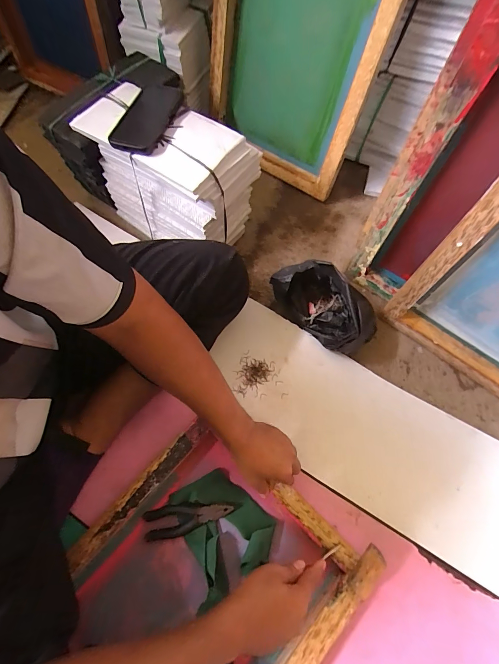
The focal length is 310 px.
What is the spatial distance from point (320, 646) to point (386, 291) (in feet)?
2.007

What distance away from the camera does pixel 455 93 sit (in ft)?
1.150

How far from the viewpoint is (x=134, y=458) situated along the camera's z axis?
1.895ft

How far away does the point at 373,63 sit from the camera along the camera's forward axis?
0.543 meters

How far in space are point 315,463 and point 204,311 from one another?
0.333m

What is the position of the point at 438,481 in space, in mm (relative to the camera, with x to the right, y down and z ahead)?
(326, 258, 534)

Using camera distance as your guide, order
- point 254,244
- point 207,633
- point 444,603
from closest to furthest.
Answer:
point 207,633 → point 444,603 → point 254,244

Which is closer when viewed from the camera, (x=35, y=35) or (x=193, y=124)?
(x=193, y=124)

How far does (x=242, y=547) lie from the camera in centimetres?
50.6

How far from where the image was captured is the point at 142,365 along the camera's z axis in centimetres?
38.2

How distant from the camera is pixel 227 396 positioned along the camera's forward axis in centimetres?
44.0

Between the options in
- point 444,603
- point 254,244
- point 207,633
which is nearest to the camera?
point 207,633

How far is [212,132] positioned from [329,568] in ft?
2.437

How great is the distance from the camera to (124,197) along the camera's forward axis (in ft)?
2.193

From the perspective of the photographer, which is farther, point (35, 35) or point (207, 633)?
point (35, 35)

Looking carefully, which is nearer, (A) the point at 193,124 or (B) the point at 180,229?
(A) the point at 193,124

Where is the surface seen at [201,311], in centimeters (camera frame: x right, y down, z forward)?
(-8.0, -3.3, 51.2)

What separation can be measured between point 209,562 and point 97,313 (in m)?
0.431

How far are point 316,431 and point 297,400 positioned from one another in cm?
6.7

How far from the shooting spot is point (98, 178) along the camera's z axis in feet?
2.187

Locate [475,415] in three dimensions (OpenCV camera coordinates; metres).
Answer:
(0.437, 0.162, 0.597)

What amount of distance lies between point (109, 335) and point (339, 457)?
0.440 meters

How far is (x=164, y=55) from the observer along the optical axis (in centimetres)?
66.7
